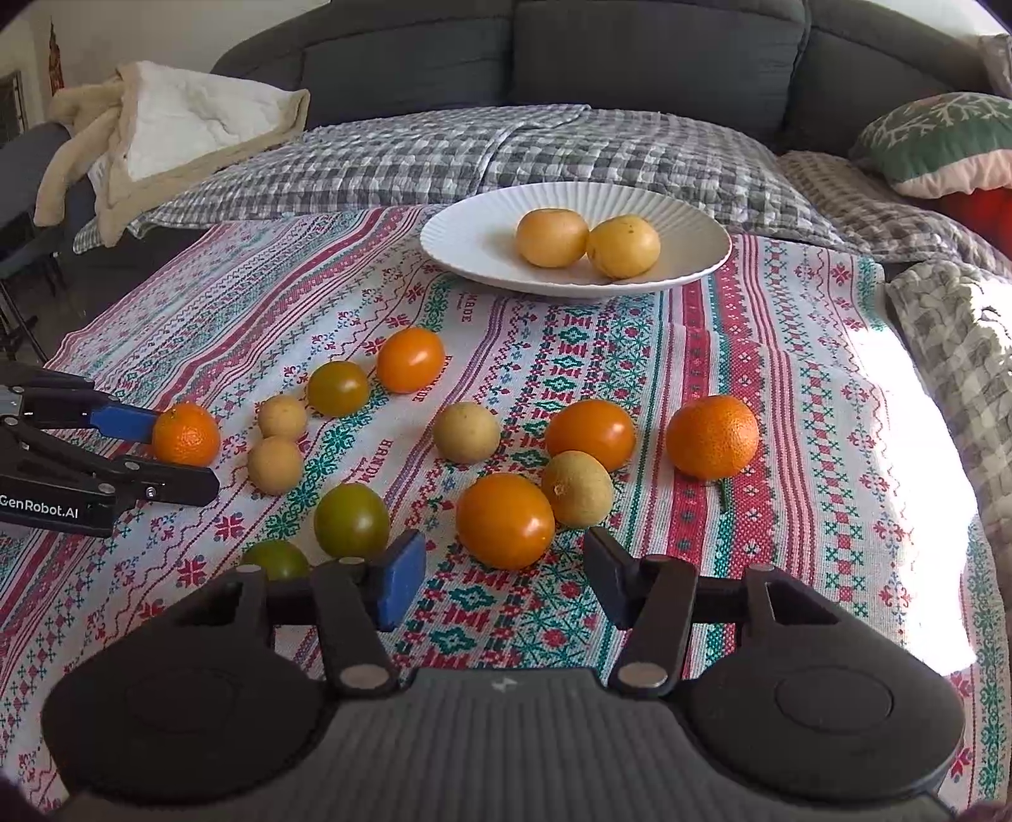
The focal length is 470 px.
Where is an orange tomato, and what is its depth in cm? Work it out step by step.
Location: (599, 429)
Edge pixels: (550, 420), (634, 443)
Size in pixels = sqrt((634 - 550)^2 + (443 - 420)^2) = 87 px
Physical size: about 3.5 cm
Distance from the camera = focal length * physical size / size in pixels = 470 * 3.5 / 87 = 18.9 cm
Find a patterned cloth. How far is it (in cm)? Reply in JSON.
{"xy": [855, 497], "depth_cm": 16.0}
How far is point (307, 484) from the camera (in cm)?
20.0
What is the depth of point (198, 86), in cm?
90.7
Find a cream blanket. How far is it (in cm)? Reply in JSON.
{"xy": [156, 129], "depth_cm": 79.3}
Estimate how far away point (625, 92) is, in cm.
69.0
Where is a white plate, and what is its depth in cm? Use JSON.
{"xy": [468, 238], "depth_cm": 32.5}
